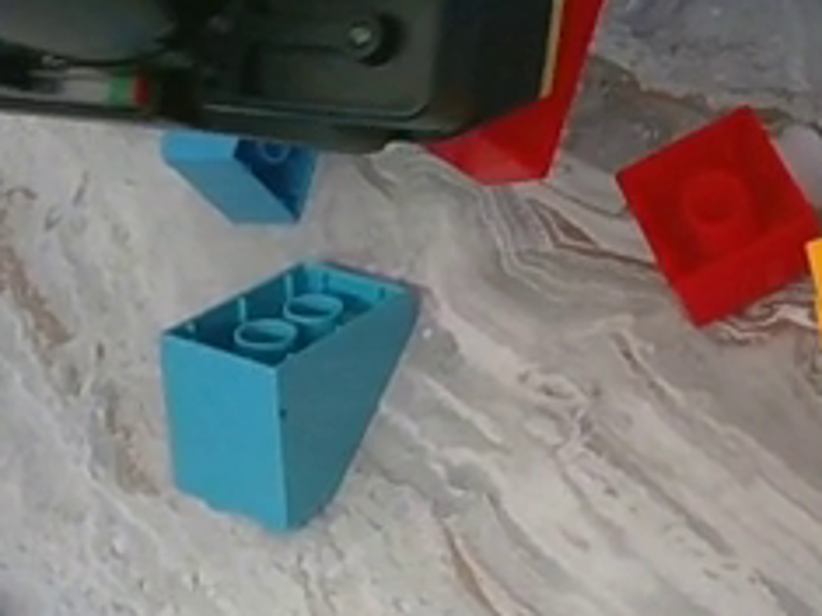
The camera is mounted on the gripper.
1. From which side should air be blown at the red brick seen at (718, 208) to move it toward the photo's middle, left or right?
right
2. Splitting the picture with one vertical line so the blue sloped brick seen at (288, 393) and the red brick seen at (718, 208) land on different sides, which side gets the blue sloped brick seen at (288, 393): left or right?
left
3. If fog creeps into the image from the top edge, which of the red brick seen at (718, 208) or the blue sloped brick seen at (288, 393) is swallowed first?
the red brick
